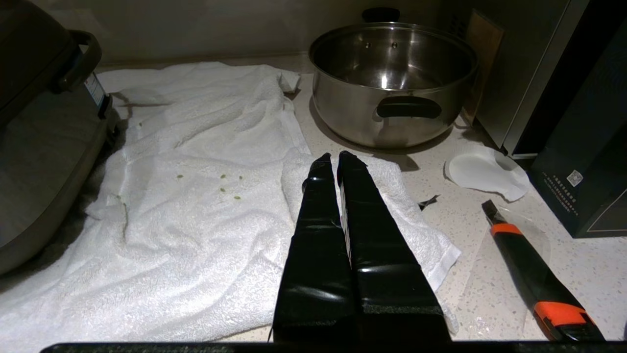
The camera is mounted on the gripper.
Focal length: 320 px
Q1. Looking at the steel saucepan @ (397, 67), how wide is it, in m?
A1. Measured across, the steel saucepan @ (397, 67) comes to 0.220 meters.

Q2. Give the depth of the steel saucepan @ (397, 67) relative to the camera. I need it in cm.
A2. The steel saucepan @ (397, 67) appears at a camera distance of 58.4 centimeters.

